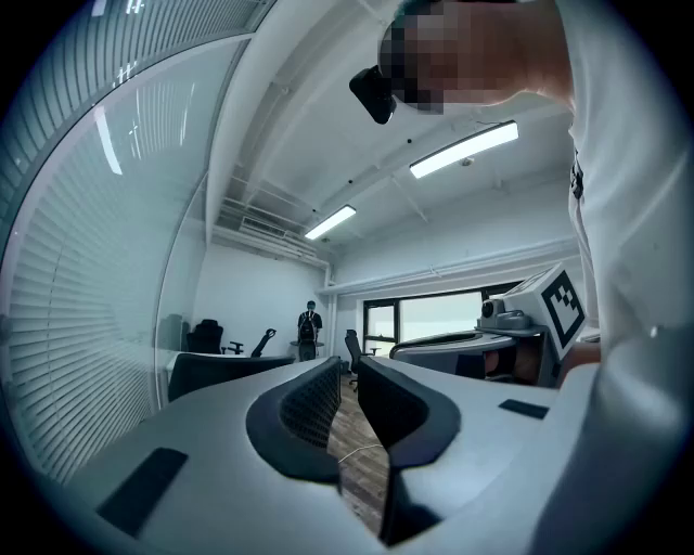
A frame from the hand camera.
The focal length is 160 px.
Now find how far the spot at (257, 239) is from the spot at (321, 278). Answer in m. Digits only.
2.02

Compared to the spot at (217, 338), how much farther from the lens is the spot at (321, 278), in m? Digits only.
2.33

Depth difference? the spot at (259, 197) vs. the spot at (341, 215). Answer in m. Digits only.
0.41

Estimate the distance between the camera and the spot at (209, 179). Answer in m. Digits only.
1.17

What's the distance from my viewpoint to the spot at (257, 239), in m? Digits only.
3.01

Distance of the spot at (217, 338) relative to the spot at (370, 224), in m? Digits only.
3.59

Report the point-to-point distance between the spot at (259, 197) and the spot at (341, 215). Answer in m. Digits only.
1.77

